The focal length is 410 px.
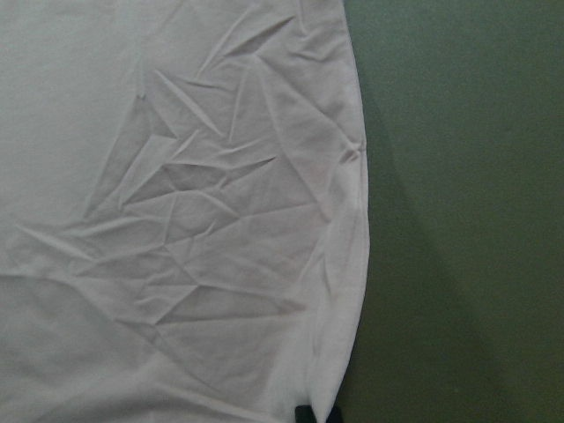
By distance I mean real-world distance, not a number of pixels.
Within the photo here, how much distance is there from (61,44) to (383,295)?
0.747 feet

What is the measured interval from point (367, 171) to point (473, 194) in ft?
0.170

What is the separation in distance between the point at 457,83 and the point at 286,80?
8.6 cm

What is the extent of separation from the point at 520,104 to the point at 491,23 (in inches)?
1.70

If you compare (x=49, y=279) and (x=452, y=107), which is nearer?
(x=452, y=107)

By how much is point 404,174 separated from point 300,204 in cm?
5.4

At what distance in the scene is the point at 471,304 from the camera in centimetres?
19.5

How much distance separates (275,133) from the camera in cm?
21.4

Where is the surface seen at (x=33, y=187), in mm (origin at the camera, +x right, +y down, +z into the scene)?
(-142, -13, 232)

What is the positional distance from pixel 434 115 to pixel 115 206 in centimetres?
17.4

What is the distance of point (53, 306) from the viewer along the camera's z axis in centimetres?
22.7

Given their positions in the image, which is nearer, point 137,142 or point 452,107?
point 452,107

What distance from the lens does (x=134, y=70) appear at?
22.8 centimetres

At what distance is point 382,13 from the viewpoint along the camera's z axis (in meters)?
0.210

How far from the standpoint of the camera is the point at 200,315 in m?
0.214

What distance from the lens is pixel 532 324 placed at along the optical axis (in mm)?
191

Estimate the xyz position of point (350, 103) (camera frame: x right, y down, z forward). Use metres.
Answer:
(0.034, -0.055, 0.209)

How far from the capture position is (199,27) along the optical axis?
0.734 feet

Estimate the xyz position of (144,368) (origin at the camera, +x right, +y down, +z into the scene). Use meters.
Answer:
(-0.074, 0.085, 0.217)

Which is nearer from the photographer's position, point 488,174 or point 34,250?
point 488,174

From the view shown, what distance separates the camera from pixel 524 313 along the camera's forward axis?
0.192 metres
